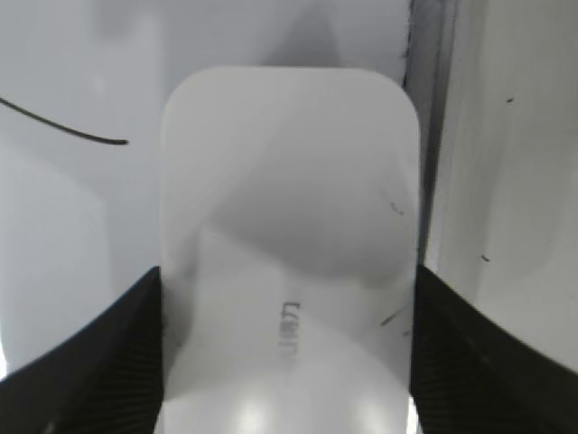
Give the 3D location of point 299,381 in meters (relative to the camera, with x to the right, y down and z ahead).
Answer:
(0.002, 0.043, 0.106)

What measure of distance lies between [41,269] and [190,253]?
74mm

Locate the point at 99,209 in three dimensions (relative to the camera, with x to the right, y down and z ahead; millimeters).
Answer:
(-62, 3, 143)

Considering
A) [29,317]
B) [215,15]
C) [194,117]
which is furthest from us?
[29,317]

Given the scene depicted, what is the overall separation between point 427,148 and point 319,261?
64 millimetres

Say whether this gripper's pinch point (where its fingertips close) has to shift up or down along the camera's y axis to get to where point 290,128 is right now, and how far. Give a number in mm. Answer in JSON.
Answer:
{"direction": "up", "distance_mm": 42}

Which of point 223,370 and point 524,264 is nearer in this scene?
point 223,370

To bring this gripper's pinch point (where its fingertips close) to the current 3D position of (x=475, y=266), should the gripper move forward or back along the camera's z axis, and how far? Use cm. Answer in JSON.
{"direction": "forward", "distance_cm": 4.2}

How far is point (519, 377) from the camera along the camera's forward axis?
0.070 meters

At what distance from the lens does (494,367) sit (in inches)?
2.88

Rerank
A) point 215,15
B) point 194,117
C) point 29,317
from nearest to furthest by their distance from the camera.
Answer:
point 194,117 → point 215,15 → point 29,317

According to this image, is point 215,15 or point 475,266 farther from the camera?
point 475,266

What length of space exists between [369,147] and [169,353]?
0.068 meters

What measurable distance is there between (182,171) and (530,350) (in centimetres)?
7.9

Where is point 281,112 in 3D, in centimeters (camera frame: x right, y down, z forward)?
(-0.2, -2.0, 10.2)

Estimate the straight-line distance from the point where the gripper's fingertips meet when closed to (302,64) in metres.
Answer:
0.068

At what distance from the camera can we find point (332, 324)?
105 mm

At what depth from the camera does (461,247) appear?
0.161 meters

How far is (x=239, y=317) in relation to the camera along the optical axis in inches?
4.13

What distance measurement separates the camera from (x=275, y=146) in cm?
10.3

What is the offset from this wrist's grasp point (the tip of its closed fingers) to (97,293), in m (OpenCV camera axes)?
(-0.065, 0.006, 0.030)

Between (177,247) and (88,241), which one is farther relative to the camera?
(88,241)

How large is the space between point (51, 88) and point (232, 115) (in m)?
0.066

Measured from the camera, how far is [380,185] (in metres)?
0.103

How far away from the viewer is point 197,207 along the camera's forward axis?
0.104 metres

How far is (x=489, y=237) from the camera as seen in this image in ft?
0.527
